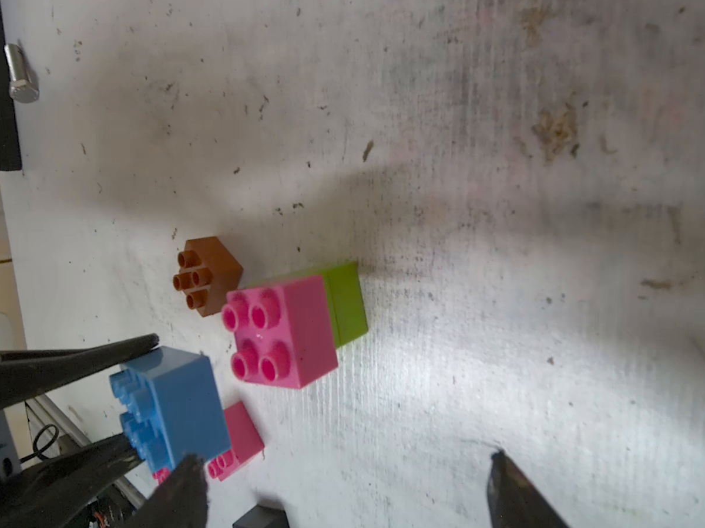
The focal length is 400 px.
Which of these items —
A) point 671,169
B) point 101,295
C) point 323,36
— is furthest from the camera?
point 101,295

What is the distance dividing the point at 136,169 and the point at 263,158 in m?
0.14

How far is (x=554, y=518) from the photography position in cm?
7.6

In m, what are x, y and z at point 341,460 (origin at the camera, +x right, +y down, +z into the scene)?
(-0.005, 0.092, 0.200)

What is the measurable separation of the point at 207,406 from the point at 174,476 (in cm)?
6.8

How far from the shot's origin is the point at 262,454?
241 mm

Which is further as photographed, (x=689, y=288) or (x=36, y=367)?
(x=36, y=367)

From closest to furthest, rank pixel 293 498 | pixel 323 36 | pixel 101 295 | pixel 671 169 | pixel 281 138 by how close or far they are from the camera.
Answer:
pixel 671 169, pixel 323 36, pixel 281 138, pixel 293 498, pixel 101 295

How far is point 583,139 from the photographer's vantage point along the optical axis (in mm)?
116

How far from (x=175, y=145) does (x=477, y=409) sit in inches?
8.63

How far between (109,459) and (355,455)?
0.358 ft

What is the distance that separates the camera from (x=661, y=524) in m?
0.12

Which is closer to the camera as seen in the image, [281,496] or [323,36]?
[323,36]

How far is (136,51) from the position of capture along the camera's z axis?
25.3 centimetres

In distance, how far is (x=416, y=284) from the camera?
0.515 feet

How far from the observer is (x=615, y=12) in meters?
0.11

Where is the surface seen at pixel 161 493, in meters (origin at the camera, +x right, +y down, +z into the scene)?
(-0.041, 0.046, 0.084)

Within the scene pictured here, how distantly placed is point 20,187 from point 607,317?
0.61 metres

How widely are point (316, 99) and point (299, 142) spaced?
0.066ft

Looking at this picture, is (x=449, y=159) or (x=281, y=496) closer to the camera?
(x=449, y=159)

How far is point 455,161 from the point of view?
0.458 ft

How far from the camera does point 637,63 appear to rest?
0.11 metres

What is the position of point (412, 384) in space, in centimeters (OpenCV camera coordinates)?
(2.5, 4.7, 16.6)
